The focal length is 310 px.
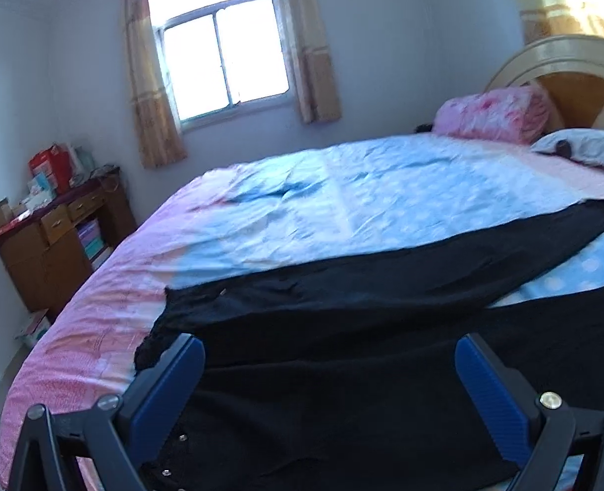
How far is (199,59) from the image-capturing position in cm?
204.1

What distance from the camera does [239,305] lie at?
16.49 inches

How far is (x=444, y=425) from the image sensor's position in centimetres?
20.4

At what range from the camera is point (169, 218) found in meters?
0.85

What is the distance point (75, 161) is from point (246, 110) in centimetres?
150.5

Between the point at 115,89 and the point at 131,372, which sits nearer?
the point at 131,372

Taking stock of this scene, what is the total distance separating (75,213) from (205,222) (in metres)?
1.52

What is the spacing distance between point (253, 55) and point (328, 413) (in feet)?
8.23

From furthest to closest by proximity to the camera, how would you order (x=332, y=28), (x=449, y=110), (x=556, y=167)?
(x=332, y=28) > (x=449, y=110) > (x=556, y=167)

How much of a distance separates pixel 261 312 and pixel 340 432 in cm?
16.4

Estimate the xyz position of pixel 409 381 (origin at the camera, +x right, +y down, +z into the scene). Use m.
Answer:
(0.098, 0.127, 0.250)

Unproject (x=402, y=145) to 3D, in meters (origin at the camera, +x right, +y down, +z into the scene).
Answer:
(0.449, -0.457, 1.269)

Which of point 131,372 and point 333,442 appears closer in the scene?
point 333,442

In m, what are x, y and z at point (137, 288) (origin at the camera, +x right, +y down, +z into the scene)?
(-0.303, 0.077, 0.495)

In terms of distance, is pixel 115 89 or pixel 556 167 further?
pixel 115 89

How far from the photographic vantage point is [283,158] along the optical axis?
144.7 cm

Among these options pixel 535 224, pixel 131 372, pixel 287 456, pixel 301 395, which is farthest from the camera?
pixel 535 224

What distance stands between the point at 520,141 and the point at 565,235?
864 millimetres

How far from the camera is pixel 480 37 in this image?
1.39 meters

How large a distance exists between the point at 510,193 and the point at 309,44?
1.93 meters

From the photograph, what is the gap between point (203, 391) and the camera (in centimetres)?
28.5

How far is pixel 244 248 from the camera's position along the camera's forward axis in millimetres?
599

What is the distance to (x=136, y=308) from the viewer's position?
44.6 centimetres
